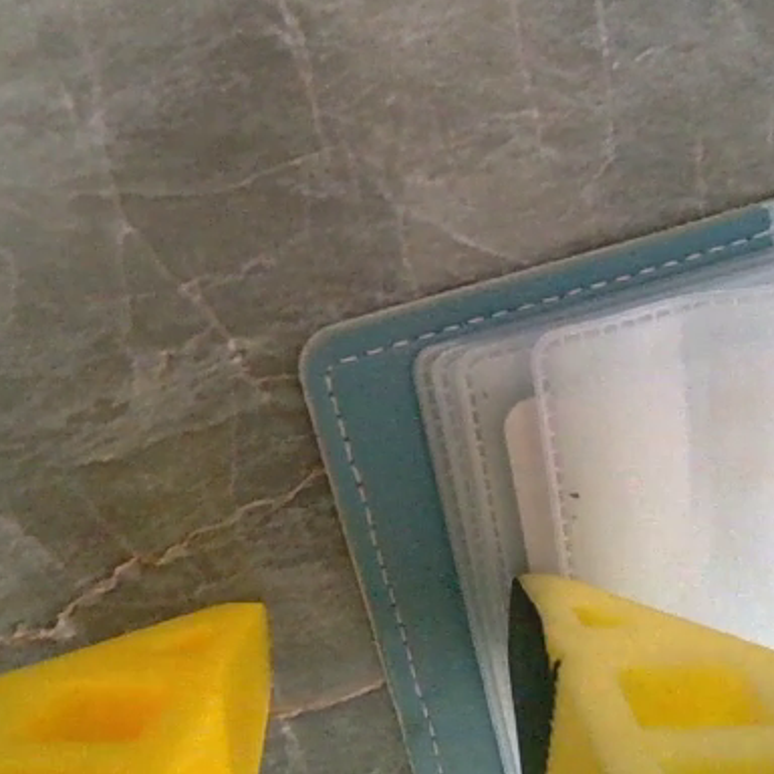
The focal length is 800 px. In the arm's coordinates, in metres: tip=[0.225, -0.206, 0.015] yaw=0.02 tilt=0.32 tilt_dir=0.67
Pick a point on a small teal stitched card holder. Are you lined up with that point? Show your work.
Small teal stitched card holder: pixel (408, 418)
Going straight down, the gripper lands at: (375, 590)
Error right in the picture ≈ 0.004 m
Error up in the picture ≈ 0.022 m
Picture right, in the arm's axes = (cos(yaw), sin(yaw)) = (cos(0.02), sin(0.02)) = (1.000, 0.020)
Picture up, in the arm's axes = (-sin(yaw), cos(yaw)) = (-0.020, 1.000)
Move = error right · picture right + error up · picture up = 0.004 · (1.000, 0.020) + 0.022 · (-0.020, 1.000) = (0.004, 0.022) m
Target = tip + move = (0.225, -0.206) + (0.004, 0.022) = (0.229, -0.184) m
Length of the move = √(0.004² + 0.022²) = 0.022 m
Lined up (within 0.02 m)? 0.022 ≥ 0.02, so no
